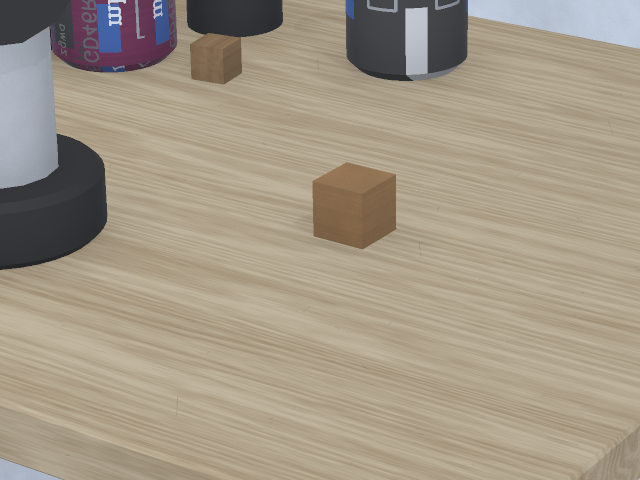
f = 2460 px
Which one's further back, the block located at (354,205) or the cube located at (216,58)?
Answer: cube
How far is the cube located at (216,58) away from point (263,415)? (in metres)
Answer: 0.42
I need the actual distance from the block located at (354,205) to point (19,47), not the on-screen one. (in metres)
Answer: 0.18
